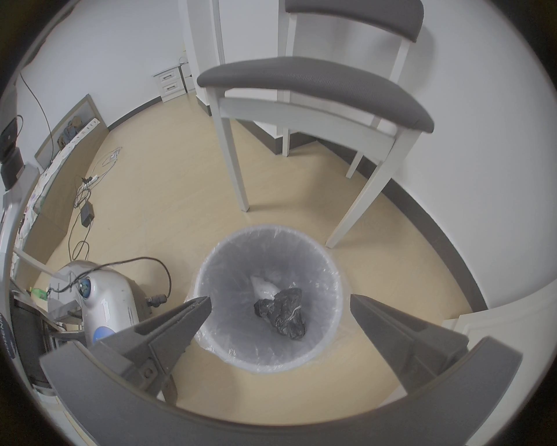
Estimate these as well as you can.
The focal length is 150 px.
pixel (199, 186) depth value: 621 millimetres
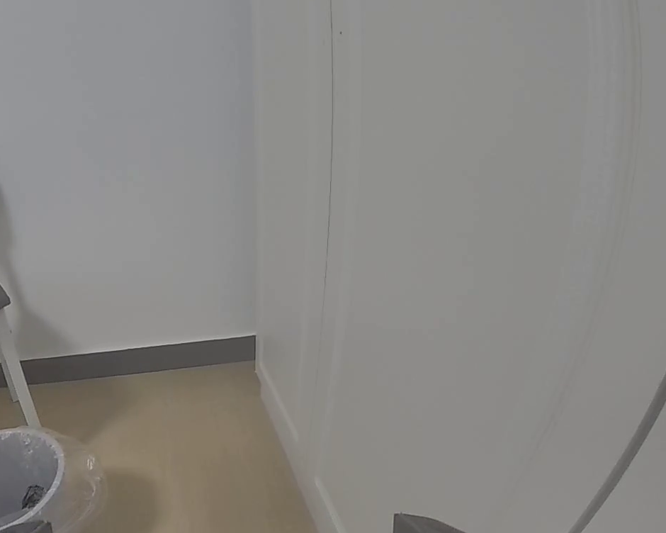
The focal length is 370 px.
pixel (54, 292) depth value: 851 millimetres
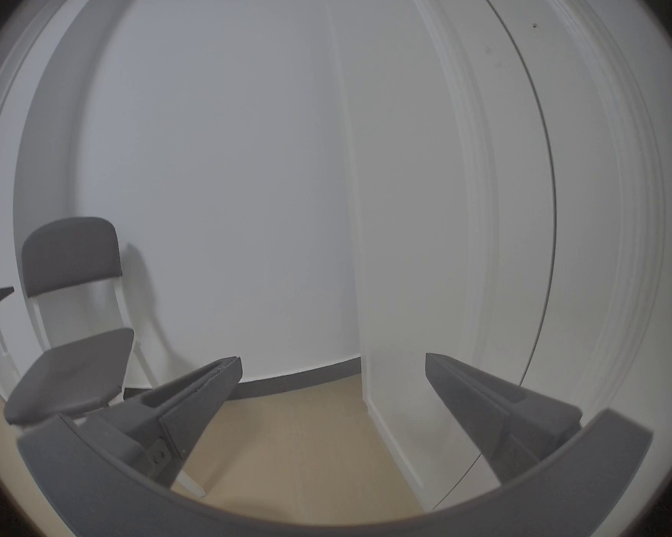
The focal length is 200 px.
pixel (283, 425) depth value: 583 millimetres
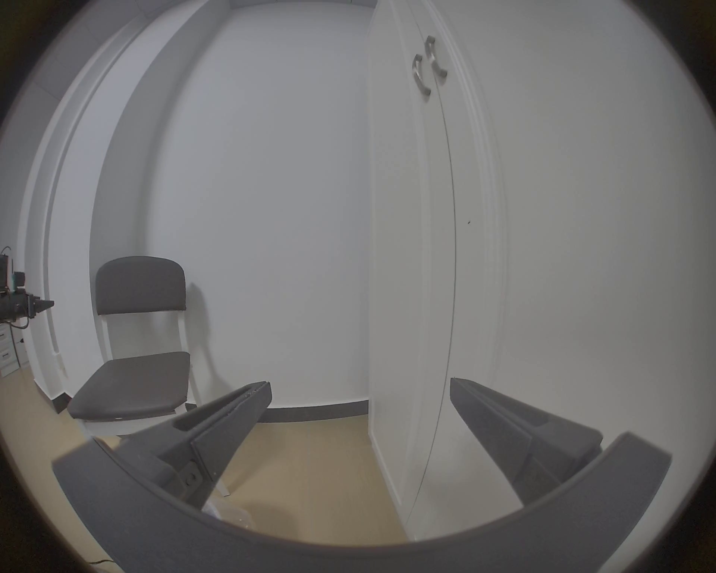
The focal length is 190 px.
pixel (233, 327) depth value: 721 millimetres
